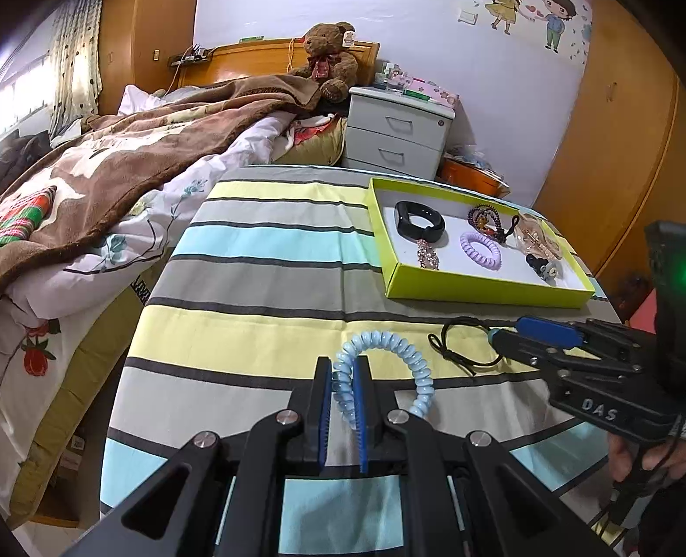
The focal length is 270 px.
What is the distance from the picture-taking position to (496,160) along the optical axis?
3.906ft

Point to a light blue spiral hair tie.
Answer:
[402,348]

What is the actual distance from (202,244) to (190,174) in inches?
12.56

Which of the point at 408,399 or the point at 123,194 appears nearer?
the point at 408,399

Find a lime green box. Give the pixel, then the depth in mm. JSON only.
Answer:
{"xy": [485, 287], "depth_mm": 198}

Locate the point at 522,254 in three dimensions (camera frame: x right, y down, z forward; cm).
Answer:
(23.3, -3.4, 29.2)

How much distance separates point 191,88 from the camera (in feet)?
3.99

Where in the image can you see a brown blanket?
(126, 160)

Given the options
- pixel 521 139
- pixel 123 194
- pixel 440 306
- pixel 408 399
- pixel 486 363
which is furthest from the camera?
pixel 521 139

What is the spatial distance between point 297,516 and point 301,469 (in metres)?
0.07

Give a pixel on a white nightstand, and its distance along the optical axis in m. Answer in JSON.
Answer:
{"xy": [397, 130], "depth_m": 0.902}

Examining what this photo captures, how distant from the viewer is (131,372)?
0.13 meters

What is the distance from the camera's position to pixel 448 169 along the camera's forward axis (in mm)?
1130

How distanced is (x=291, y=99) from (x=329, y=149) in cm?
25.3

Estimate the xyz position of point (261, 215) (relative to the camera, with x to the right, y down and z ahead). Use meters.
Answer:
(-0.084, -0.066, 0.265)

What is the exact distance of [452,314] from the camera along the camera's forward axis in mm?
203

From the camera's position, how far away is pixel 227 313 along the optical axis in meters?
0.17

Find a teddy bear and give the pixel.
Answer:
[327,56]

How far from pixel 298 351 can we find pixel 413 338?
0.08 metres

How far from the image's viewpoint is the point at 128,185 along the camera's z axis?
0.37 meters

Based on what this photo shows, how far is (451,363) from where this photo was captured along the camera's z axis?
171 mm

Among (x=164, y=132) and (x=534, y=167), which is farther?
(x=534, y=167)

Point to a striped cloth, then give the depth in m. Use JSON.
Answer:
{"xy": [266, 274], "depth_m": 0.205}
